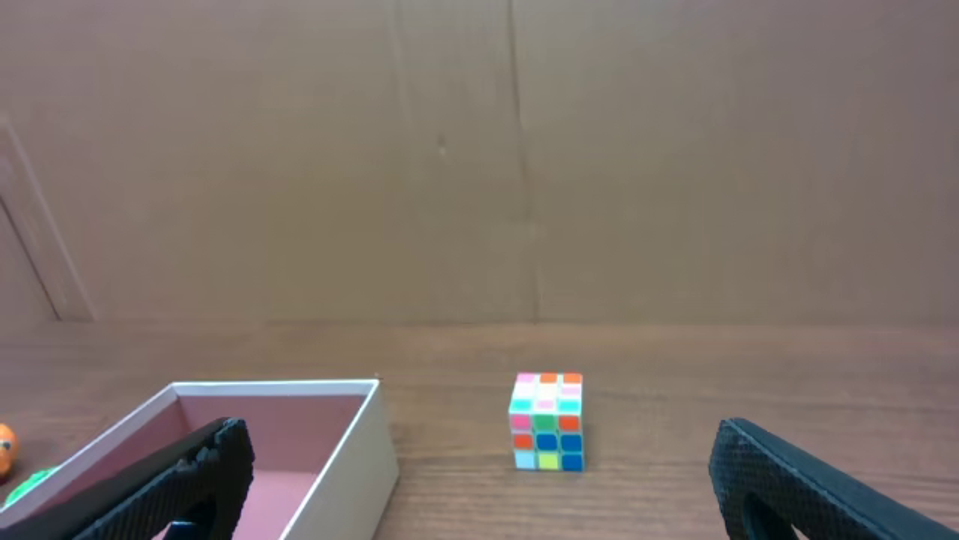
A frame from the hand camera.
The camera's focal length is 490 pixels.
Wider than 10 cm? I mean the colour cube. Return a boolean.
=> false
Where along the depth axis is the box at (337,411), counting from the camera, in cm?
=> about 38.6 cm
Distance from the colour cube at (547,392) to the box at (337,411), in cm?
=> about 16.9 cm
